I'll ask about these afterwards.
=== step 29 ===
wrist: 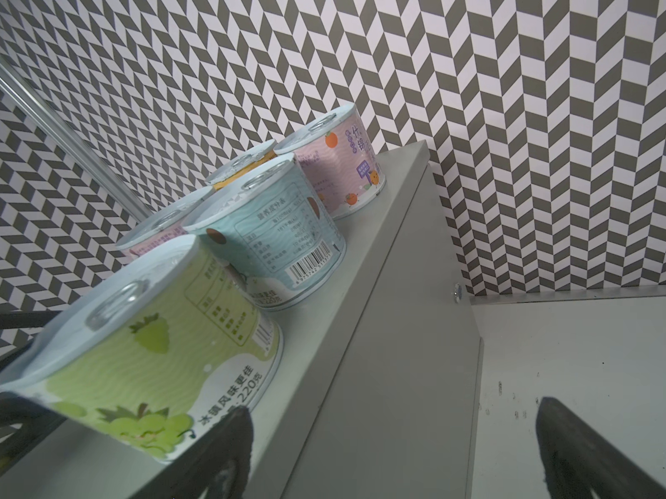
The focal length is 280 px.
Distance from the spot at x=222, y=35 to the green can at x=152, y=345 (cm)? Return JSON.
{"result_cm": 46}
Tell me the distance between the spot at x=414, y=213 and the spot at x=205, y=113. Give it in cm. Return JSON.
{"result_cm": 46}
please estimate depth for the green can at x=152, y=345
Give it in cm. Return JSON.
{"result_cm": 10}
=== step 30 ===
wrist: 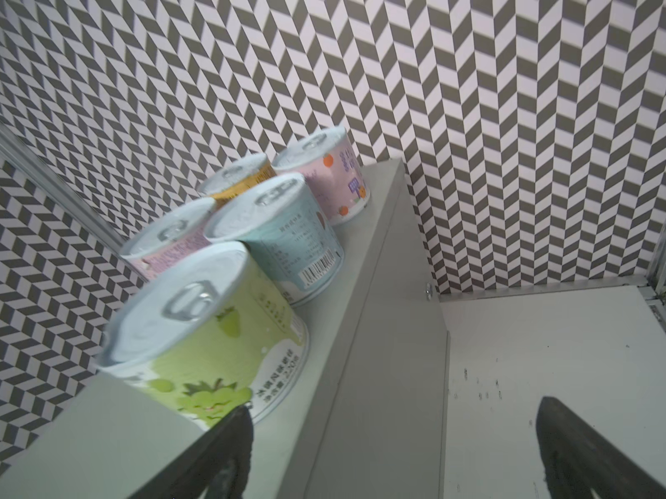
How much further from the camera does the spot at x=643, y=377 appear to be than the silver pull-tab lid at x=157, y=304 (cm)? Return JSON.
{"result_cm": 16}
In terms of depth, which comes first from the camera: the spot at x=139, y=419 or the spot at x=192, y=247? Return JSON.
{"result": "spot at x=139, y=419"}
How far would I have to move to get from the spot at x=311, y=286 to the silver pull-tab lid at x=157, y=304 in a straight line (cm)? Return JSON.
{"result_cm": 8}
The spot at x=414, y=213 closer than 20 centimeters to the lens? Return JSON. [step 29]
{"result": false}
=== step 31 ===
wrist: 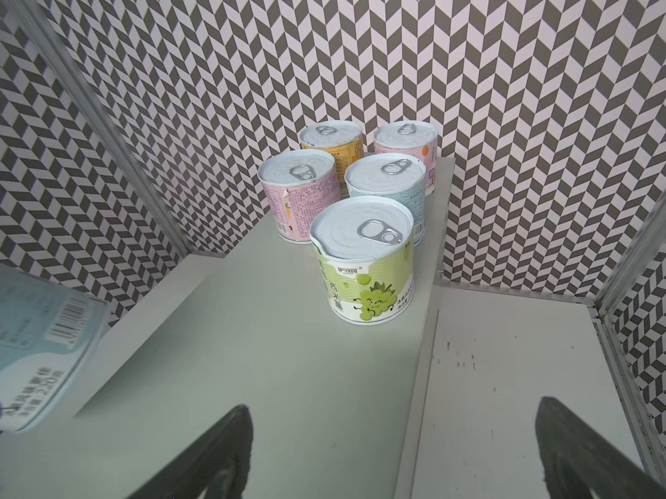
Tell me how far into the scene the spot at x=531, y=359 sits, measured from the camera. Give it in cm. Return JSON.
{"result_cm": 46}
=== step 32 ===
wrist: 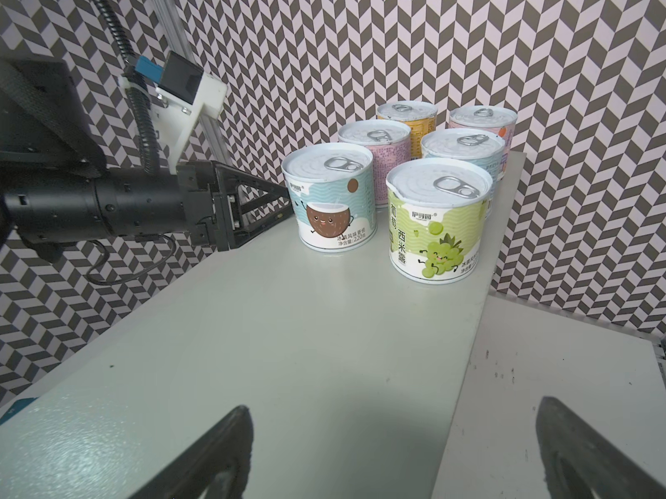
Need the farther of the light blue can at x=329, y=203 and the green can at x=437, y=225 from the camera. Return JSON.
{"result": "light blue can"}
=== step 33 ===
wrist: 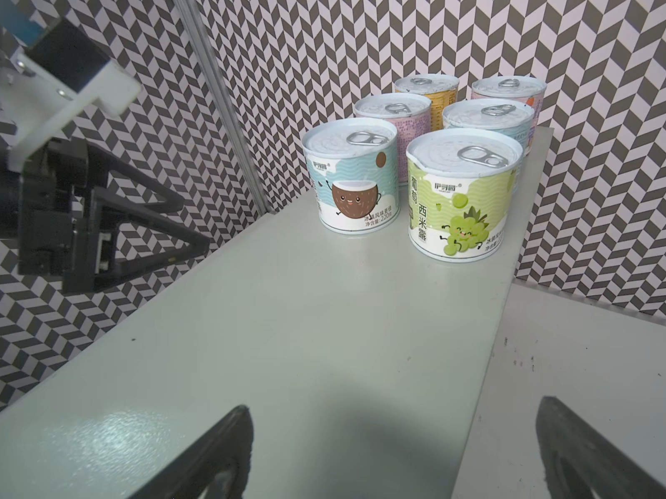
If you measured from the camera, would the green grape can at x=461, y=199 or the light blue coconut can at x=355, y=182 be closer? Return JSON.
{"result": "green grape can"}
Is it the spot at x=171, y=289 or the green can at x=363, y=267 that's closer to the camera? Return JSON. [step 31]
{"result": "green can at x=363, y=267"}
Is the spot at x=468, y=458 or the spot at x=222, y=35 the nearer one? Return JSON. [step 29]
{"result": "spot at x=468, y=458"}
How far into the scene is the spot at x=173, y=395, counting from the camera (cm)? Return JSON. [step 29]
{"result_cm": 11}
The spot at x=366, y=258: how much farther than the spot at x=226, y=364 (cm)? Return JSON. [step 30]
{"result_cm": 8}
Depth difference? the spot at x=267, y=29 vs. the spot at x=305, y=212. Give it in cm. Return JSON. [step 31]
{"result_cm": 21}
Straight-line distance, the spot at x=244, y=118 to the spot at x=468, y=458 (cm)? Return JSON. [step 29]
{"result_cm": 56}
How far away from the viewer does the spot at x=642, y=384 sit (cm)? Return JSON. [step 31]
{"result_cm": 43}
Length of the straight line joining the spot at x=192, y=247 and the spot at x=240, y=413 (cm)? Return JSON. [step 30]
{"result_cm": 14}
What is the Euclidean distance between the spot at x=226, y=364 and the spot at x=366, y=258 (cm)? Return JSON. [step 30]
{"result_cm": 11}
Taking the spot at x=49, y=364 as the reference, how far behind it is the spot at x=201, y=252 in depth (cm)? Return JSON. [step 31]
{"result_cm": 75}
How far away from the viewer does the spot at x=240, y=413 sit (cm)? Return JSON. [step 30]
{"result_cm": 10}
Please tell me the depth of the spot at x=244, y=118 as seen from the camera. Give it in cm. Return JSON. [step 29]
{"result_cm": 51}
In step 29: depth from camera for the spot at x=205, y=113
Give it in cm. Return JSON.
{"result_cm": 53}
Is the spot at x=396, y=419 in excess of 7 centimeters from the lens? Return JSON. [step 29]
{"result": true}
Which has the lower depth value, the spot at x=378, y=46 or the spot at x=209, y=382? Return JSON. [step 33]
{"result": "spot at x=209, y=382"}
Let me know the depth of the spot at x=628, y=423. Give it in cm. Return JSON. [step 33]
{"result_cm": 33}
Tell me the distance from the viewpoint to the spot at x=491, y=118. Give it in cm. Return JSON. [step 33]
{"result_cm": 21}
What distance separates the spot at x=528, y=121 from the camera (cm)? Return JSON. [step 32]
{"result_cm": 42}
